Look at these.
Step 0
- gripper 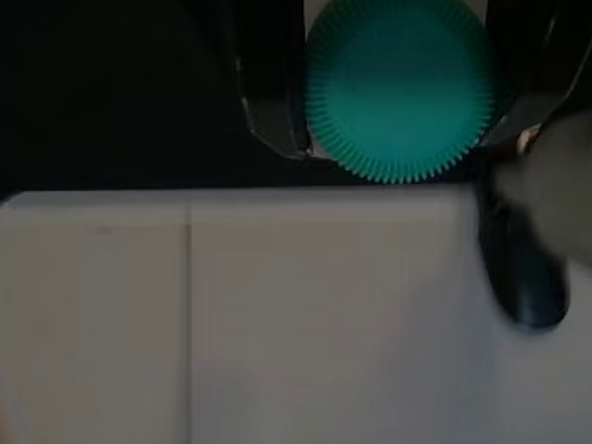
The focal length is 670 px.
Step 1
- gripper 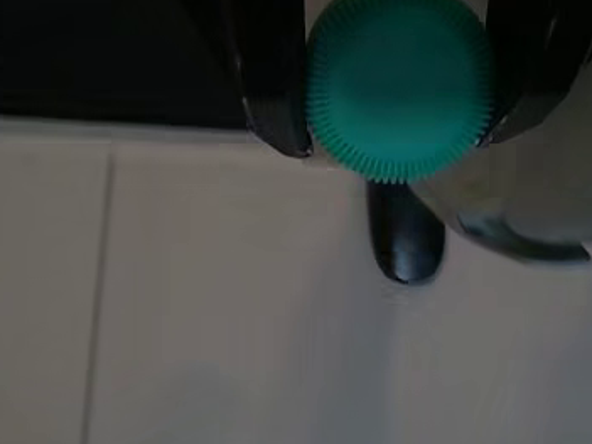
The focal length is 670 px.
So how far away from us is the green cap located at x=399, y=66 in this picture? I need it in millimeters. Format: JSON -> {"value_mm": 90}
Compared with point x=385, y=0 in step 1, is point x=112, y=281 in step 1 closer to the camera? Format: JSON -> {"value": false}
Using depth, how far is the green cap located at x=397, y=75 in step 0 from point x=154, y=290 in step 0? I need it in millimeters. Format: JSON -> {"value_mm": 521}
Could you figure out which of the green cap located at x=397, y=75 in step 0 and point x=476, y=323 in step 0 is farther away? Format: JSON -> {"value": "point x=476, y=323 in step 0"}
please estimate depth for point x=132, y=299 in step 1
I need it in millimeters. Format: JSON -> {"value_mm": 590}
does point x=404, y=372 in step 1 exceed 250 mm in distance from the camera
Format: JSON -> {"value": true}
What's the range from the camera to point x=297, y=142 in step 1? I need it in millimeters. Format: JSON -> {"value_mm": 90}
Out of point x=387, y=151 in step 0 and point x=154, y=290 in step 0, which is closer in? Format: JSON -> {"value": "point x=387, y=151 in step 0"}
